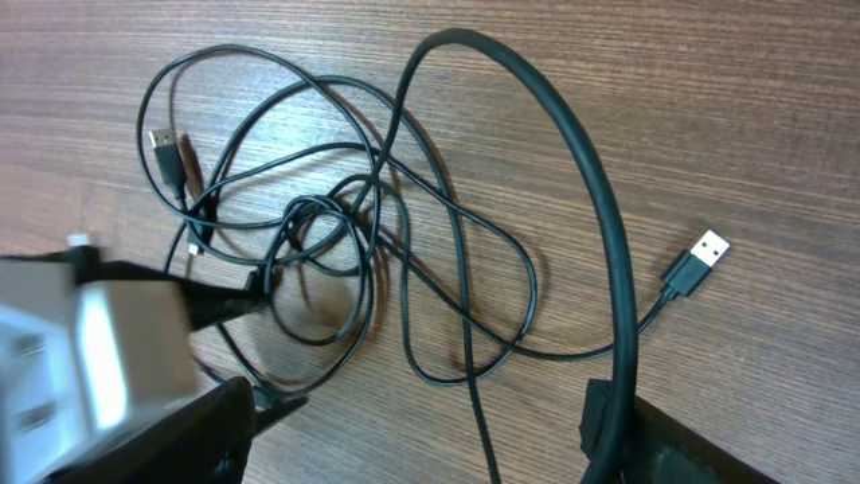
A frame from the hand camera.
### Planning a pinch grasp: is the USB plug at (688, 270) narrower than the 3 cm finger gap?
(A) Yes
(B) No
(A) Yes

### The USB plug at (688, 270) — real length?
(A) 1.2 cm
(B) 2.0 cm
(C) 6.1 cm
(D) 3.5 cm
(D) 3.5 cm

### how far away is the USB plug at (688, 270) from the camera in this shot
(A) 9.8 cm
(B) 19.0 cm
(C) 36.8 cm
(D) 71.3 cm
(B) 19.0 cm

